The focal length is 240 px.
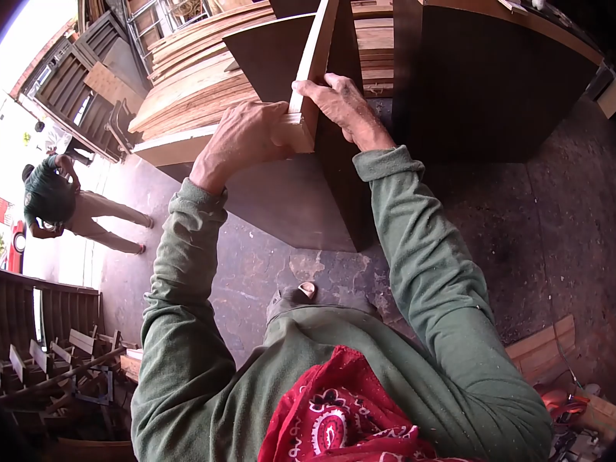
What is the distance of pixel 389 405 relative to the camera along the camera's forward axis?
14.5 centimetres

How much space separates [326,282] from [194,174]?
1203mm

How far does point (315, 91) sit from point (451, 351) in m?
0.350

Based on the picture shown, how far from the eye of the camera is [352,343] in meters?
0.299

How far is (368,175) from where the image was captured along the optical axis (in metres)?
0.290

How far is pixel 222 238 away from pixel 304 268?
65.4cm

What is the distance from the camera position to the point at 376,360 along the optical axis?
0.231 metres

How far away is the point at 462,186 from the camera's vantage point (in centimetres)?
135.9

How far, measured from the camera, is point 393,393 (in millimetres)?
173

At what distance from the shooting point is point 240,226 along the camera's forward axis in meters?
1.626

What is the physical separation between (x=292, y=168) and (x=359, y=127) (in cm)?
17.5

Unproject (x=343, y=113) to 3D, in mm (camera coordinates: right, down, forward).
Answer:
(43, -144, 265)

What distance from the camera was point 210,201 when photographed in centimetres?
27.9

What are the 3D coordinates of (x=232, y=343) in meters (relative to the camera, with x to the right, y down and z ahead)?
(-0.533, 0.785, 1.469)

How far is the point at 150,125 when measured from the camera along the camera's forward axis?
2.047m

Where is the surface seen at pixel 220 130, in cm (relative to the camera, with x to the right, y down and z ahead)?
(-11.6, -13.0, 27.6)
